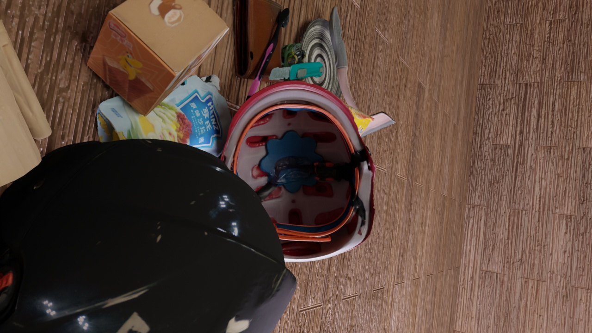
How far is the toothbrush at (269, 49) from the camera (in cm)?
62.6
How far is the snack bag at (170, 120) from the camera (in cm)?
51.3
